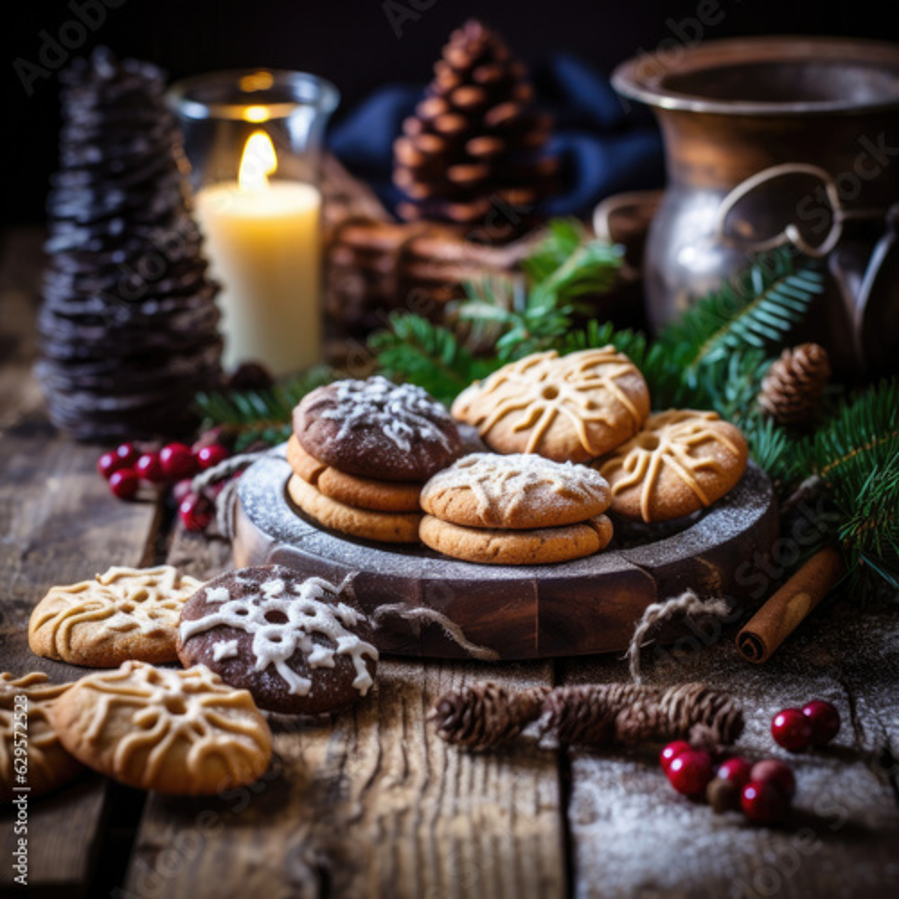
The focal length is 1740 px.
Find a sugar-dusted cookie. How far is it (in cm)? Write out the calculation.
Pixel: (164, 729)
Opposite edges: (53, 709), (270, 747)
Apparent size = sqrt((270 - 53)^2 + (747 - 709)^2) = 220 px
Actual size: about 6.8 cm
Depth = focal length * actual size / apparent size = 1740 * 6.8 / 220 = 53.8 cm
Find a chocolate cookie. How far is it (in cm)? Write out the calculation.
Pixel: (281, 639)
Opposite edges: (184, 608), (374, 669)
Apparent size = sqrt((374 - 184)^2 + (669 - 608)^2) = 200 px
Actual size: about 6.6 cm
Depth = focal length * actual size / apparent size = 1740 * 6.6 / 200 = 57.4 cm
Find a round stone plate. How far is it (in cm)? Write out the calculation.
Pixel: (515, 594)
Opposite edges: (234, 556), (752, 578)
Apparent size = sqrt((752 - 234)^2 + (578 - 556)^2) = 518 px
Actual size: about 17.8 cm
Depth = focal length * actual size / apparent size = 1740 * 17.8 / 518 = 59.8 cm
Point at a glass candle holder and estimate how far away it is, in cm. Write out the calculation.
Pixel: (259, 207)
Opposite edges: (245, 71), (281, 373)
Apparent size = sqrt((281 - 245)^2 + (373 - 71)^2) = 304 px
Actual size: about 15.0 cm
Depth = focal length * actual size / apparent size = 1740 * 15.0 / 304 = 85.9 cm
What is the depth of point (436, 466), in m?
0.617
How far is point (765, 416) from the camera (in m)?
0.697
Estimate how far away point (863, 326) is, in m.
0.724
